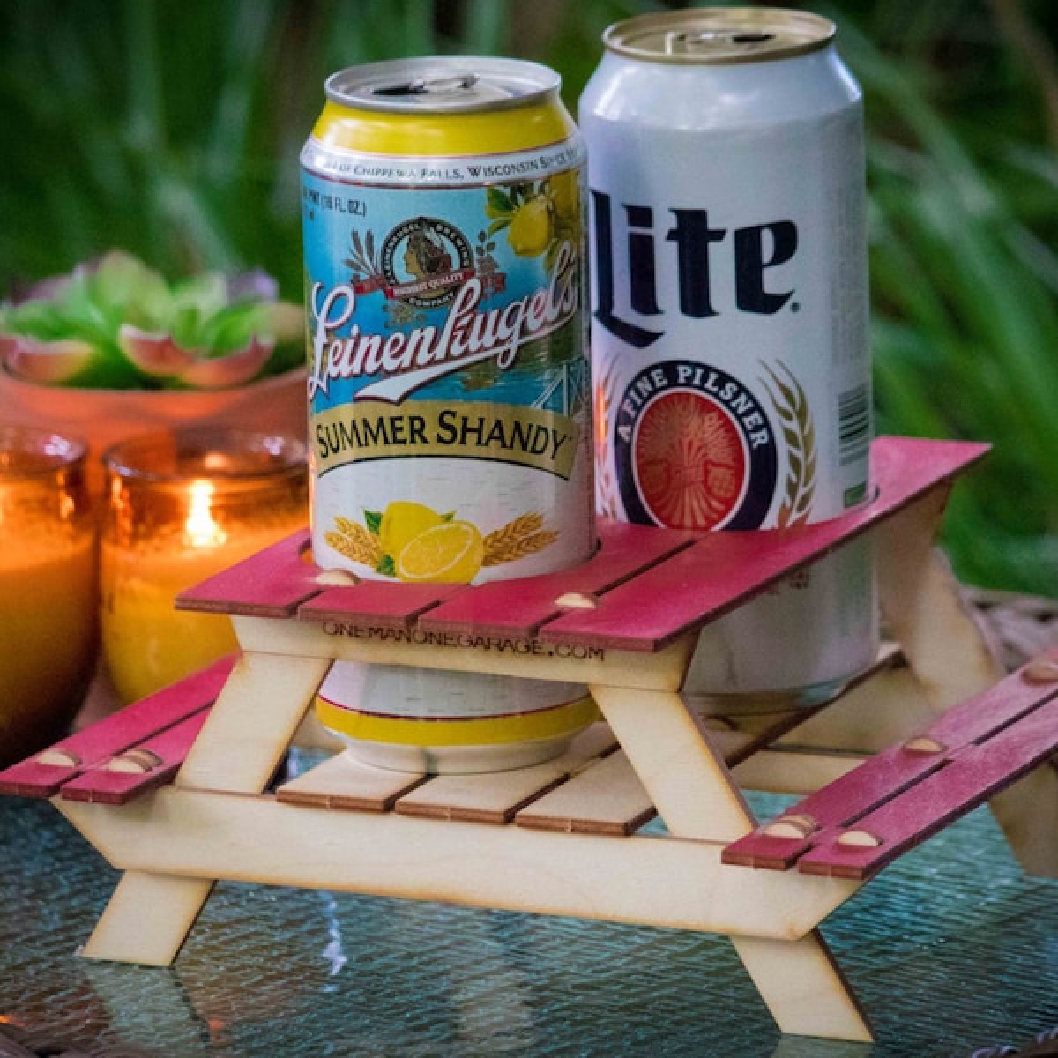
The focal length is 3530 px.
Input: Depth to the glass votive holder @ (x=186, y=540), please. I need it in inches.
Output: 36.4 in
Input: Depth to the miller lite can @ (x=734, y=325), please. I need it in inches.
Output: 31.8 in
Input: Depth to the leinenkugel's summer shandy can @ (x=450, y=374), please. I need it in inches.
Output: 30.0 in
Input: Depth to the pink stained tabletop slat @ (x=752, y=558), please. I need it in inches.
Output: 31.4 in
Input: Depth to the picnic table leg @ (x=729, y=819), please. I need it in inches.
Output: 30.1 in
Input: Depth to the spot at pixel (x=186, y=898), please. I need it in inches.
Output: 32.1 in
